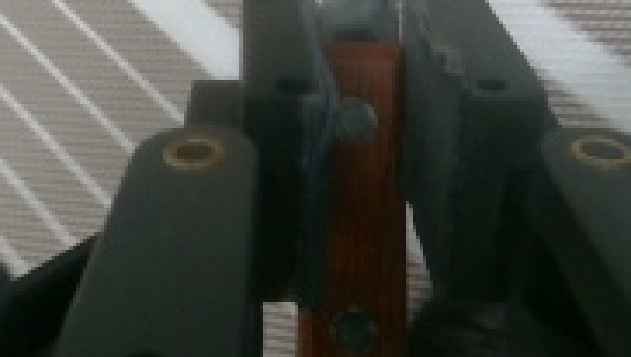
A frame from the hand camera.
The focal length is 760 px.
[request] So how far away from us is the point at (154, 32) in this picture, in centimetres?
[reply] Approximately 17.3cm
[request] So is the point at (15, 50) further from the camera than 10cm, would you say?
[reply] Yes
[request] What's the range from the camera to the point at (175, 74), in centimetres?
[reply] Approximately 17.0cm
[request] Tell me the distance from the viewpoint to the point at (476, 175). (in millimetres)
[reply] Approximately 86mm
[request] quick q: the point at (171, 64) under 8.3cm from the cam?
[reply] No
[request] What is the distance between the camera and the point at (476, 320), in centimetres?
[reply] Approximately 13.0cm
